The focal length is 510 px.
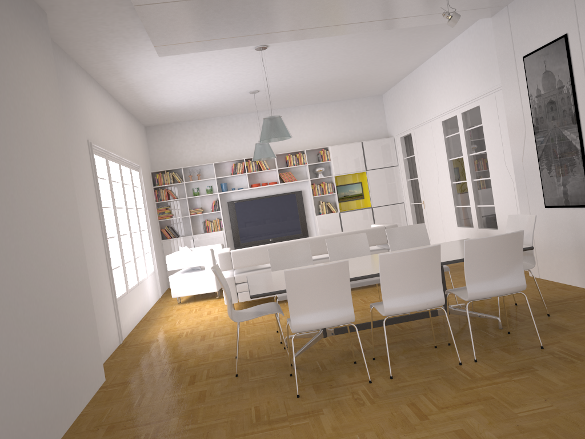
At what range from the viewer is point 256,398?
3.76 meters

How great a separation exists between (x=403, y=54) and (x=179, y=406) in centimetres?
656

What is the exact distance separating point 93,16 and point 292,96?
5611 millimetres

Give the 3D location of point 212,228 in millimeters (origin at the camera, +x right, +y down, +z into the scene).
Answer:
(-1707, 417, 10851)

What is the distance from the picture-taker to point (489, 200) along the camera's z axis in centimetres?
762

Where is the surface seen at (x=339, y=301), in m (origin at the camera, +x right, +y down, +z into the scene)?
(0.35, 0.68, 3.71)

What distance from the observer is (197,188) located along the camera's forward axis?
11064 mm

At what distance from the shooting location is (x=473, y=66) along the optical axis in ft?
24.2

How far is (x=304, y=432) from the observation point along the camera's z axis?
308 cm

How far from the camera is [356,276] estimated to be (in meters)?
4.12

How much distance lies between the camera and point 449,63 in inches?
319

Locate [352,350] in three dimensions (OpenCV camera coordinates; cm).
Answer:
(50, 117, 417)

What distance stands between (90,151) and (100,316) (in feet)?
6.61

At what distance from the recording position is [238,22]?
526 cm

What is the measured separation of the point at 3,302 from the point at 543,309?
458 cm

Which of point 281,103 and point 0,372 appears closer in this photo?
point 0,372

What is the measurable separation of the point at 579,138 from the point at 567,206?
779 millimetres

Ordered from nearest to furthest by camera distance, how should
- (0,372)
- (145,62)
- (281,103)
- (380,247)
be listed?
(0,372)
(145,62)
(380,247)
(281,103)

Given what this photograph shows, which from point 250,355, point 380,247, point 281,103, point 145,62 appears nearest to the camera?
point 250,355

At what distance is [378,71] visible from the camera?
30.1 feet

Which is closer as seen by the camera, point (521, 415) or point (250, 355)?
point (521, 415)

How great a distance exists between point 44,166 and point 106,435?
212cm
